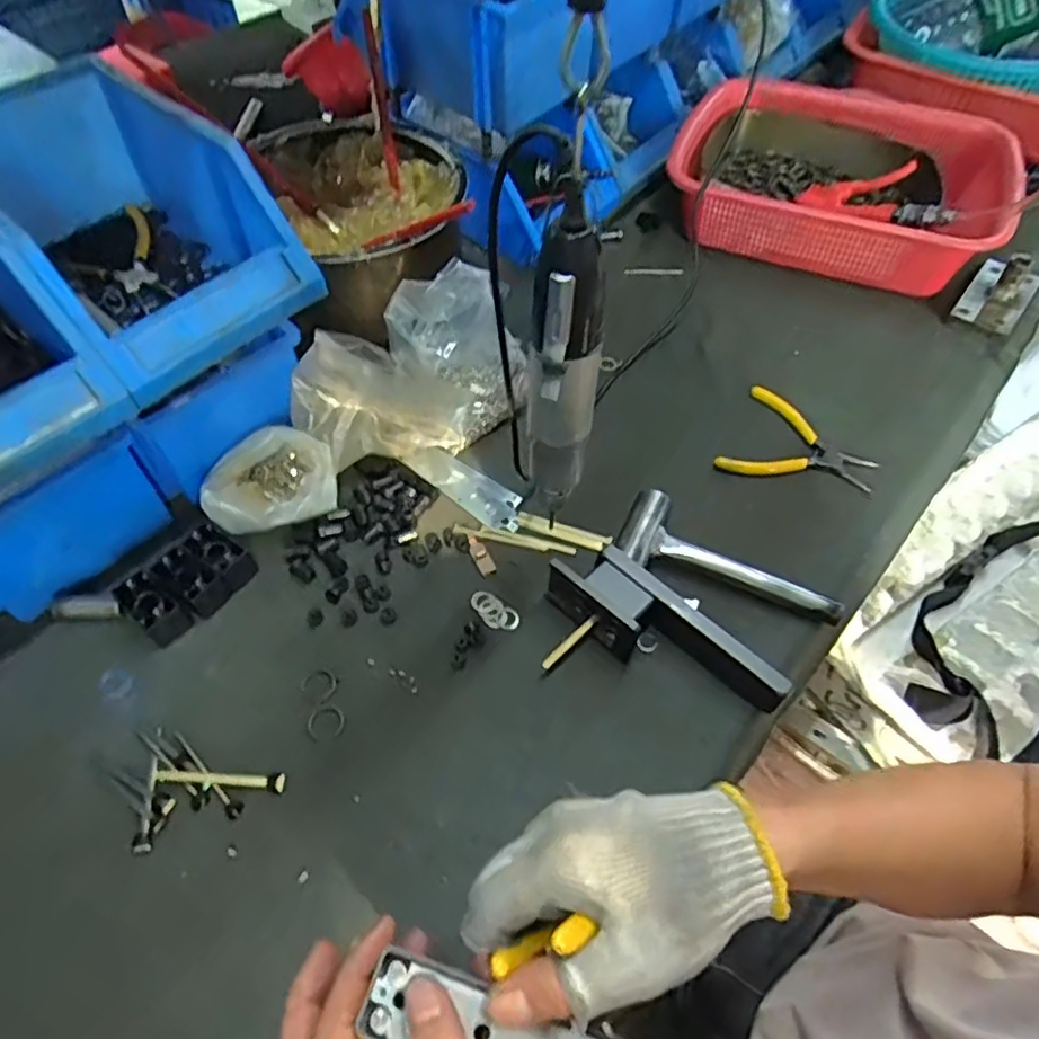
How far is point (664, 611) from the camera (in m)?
0.48
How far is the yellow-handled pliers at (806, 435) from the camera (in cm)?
62.4
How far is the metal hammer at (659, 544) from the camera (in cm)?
54.9
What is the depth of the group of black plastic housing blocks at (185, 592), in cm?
53.4
